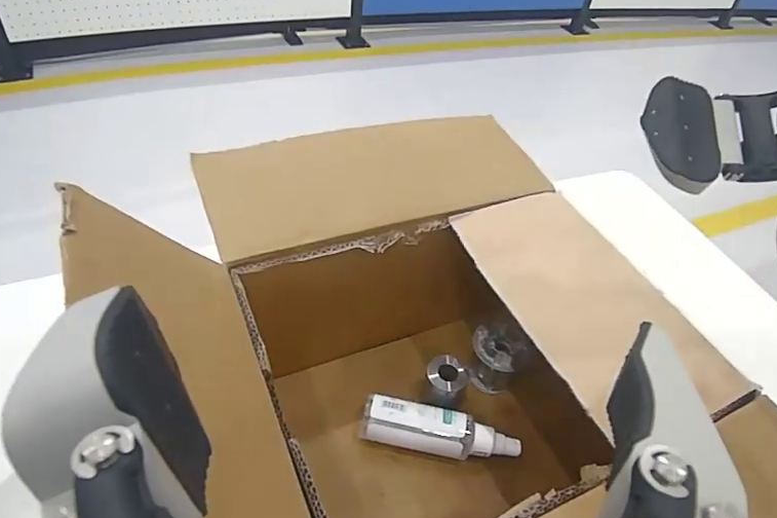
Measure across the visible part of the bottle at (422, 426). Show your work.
Real size: about 14.0 cm
Opposite edges: (362, 414), (521, 448)
Size in pixels = sqrt((521 - 362)^2 + (448 - 414)^2) = 163 px
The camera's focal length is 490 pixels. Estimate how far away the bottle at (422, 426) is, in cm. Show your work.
Distance from the camera = focal length * real size / size in pixels = 490 * 14.0 / 163 = 42.1 cm
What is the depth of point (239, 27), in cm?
216.6
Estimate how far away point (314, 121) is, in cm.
193.9
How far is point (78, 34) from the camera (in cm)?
192.3
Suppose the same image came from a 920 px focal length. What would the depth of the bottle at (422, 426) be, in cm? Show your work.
Distance from the camera = focal length * real size / size in pixels = 920 * 14.0 / 163 = 79.0 cm
